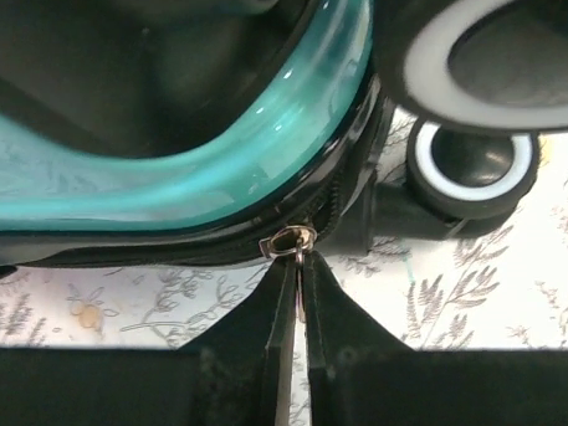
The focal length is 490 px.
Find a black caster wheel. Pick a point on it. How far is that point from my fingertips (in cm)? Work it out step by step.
Where the fingertips would meet: at (299, 260), depth ≈ 14.9 cm
Black caster wheel: at (464, 176), depth ≈ 19.4 cm
Ahead = object depth - fingertip depth = 19.4 - 14.9 = 4.5 cm
Right of the fingertips ≈ 6.5 cm
Down from the fingertips ≈ -2.8 cm
Total distance = √(ahead² + right² + down²) = √(4.5² + 6.5² + (-2.8)²) = 8.4 cm
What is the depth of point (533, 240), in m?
0.231
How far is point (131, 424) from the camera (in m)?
0.031
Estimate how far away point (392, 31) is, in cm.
6.2
